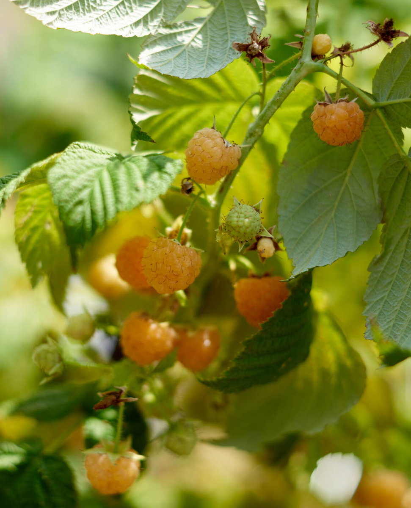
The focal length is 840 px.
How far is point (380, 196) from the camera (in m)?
0.277
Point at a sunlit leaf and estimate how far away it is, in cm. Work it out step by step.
Location: (301, 393)
Edges: (224, 445), (357, 352)
Span in pixels = √((357 - 224)² + (445 - 352)²) = 162 px
Actual span ≈ 6.2 cm
Distance from the camera = focal length · actual span / span in pixels = 840 · 6.2 / 162 = 32.1 cm
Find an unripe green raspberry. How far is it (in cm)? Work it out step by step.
Location: (243, 222)
Edges: (235, 241), (250, 205)
Span in pixels = √((250 - 235)² + (241 - 205)²) = 39 px
Actual span ≈ 1.2 cm
Distance from the camera = focal length · actual span / span in pixels = 840 · 1.2 / 39 = 25.8 cm
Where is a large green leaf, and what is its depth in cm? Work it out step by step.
Location: (220, 100)
Edges: (134, 85), (285, 146)
Span in pixels = √((285 - 134)² + (146 - 85)²) = 163 px
Actual span ≈ 6.0 cm
Distance from the camera = focal length · actual span / span in pixels = 840 · 6.0 / 163 = 30.9 cm
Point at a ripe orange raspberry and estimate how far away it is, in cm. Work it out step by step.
Location: (169, 265)
Edges: (142, 258), (199, 272)
Span in pixels = √((199 - 142)² + (272 - 258)²) = 59 px
Actual span ≈ 1.8 cm
Distance from the camera = focal length · actual span / span in pixels = 840 · 1.8 / 59 = 25.6 cm
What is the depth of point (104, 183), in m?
0.257
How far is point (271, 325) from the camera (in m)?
0.275
